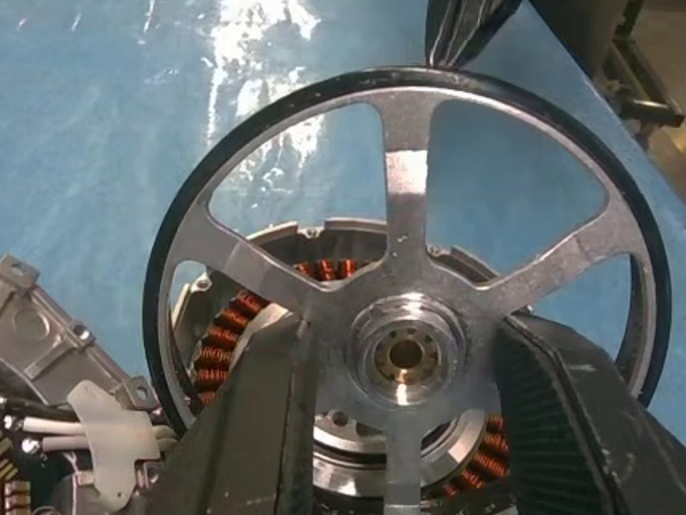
Relative to the camera, is the surface at [602, 389] farther off than the spoked rotor seen at [403, 351]?
1: Yes
2: No
Answer: 2
Give me the range from the camera to the surface at [80, 243].
1: 8.8 cm
2: 30.9 cm
3: 13.3 cm
4: 20.3 cm
Answer: 4
how far away is the surface at [27, 299] from the camera in this shot
1: 18.8 cm
2: 12.2 cm
3: 7.9 cm
Answer: 2
i need the depth for the surface at [378, 77]
1: 15.3 cm
2: 8.7 cm
3: 4.9 cm
Answer: 2
